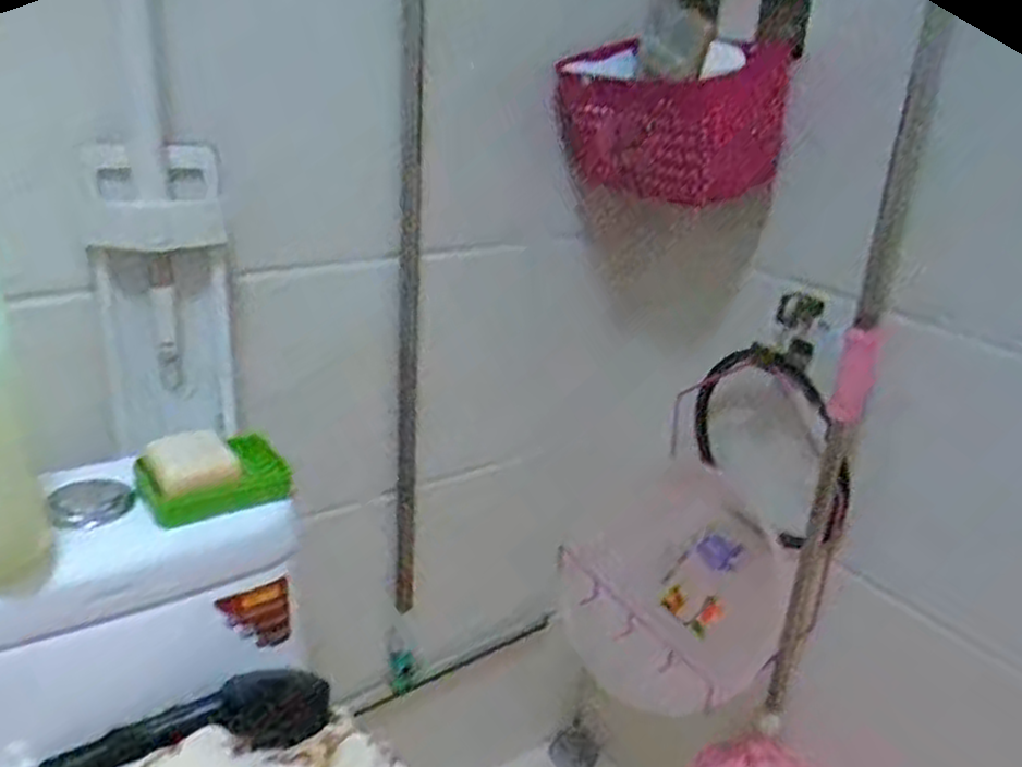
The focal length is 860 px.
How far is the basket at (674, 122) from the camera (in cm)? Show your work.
Endpoints: (555, 111), (785, 111)
True size ≈ 23.9 cm
Size in pixels = 785 - 555 = 230 px
Depth = focal length * true size / size in pixels = 860 * 23.9 / 230 = 89.4 cm
